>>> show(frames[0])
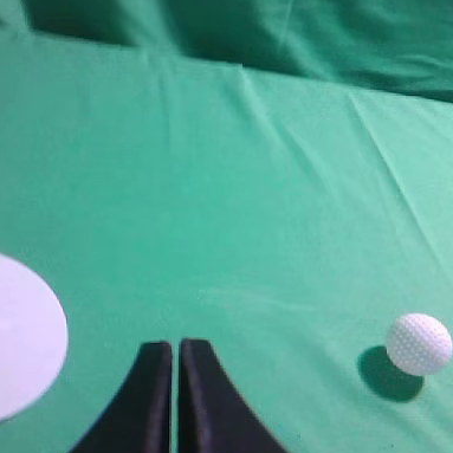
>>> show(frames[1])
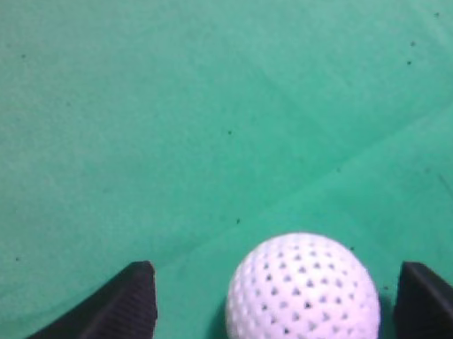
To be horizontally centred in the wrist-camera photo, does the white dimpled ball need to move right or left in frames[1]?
Left
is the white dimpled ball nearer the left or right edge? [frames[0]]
Right
